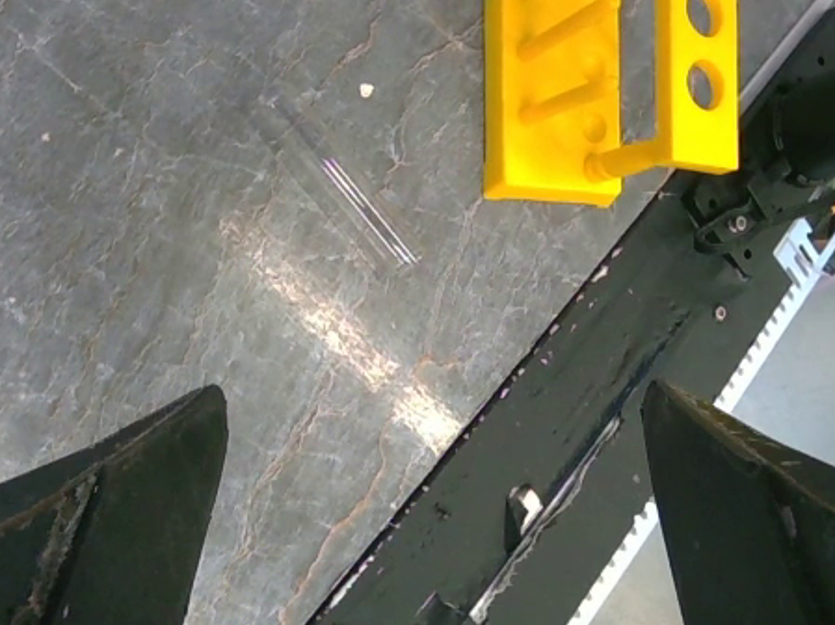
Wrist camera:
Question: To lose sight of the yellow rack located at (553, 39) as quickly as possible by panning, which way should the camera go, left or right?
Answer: left

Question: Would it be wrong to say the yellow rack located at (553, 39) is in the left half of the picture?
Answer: yes

